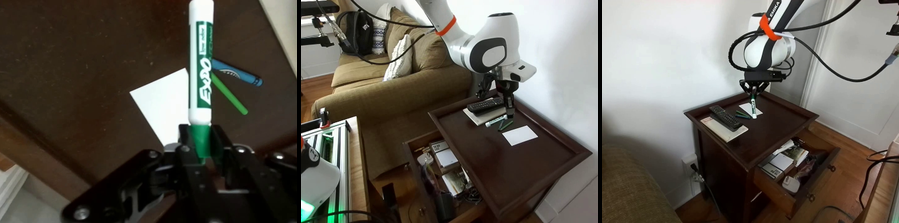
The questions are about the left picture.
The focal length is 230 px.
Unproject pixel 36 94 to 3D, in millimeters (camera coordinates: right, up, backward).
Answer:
(-134, 21, -279)

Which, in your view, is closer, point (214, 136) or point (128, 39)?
point (214, 136)

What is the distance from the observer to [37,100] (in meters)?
0.285

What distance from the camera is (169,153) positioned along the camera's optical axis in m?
0.132

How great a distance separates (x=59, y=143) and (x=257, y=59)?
272mm

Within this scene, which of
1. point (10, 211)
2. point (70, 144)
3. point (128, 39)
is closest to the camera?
point (128, 39)

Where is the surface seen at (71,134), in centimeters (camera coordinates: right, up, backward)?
(-10.4, -3.1, -31.1)

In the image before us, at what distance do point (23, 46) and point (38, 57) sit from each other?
1.7cm

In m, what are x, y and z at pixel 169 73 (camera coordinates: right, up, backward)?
(0.024, 0.042, -0.253)

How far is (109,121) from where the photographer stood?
11.63 inches

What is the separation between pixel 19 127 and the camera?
0.302 m

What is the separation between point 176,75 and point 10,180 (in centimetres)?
156.5

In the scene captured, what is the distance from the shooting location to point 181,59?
0.243 m

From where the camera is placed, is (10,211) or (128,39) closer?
(128,39)

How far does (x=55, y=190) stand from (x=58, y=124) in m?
0.100

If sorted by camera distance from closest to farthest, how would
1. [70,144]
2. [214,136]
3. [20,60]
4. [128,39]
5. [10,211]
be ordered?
[214,136] → [128,39] → [20,60] → [70,144] → [10,211]

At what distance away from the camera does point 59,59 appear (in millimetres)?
252

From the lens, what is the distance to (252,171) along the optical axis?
0.098 m

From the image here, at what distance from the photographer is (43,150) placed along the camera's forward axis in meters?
0.317

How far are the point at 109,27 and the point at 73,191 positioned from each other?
24.1 centimetres

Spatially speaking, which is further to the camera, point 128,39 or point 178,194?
point 128,39

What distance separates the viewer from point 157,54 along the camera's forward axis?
0.241 metres

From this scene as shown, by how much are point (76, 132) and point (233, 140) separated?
20.9cm
